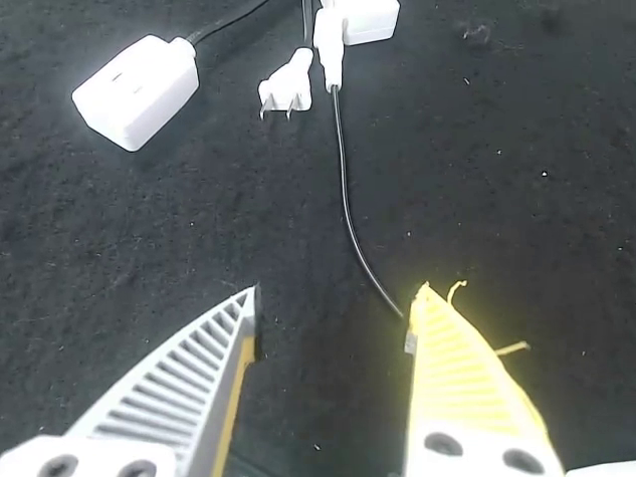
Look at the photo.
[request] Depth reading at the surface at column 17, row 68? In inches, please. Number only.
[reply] 8.5
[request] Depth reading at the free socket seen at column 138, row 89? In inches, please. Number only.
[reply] 7.6
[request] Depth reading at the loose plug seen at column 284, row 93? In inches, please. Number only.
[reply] 8.5
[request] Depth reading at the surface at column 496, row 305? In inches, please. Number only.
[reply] 7.5
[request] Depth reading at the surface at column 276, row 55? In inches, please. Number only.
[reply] 9.4
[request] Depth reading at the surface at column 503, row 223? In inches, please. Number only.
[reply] 8.2
